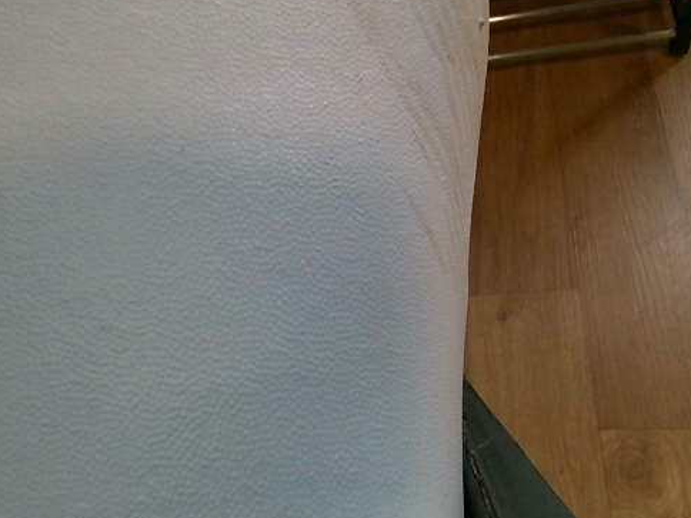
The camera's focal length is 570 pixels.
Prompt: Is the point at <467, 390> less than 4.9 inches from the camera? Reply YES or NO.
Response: YES

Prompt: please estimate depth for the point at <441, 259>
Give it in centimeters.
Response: The depth is 7.1 centimeters.

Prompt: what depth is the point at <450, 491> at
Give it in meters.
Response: I'd say 0.066 meters.

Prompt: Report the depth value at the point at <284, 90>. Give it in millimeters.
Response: The depth is 64 millimeters.

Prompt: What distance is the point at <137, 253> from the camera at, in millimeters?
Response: Around 62 millimeters.

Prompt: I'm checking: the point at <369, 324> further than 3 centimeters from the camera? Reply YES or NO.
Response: YES

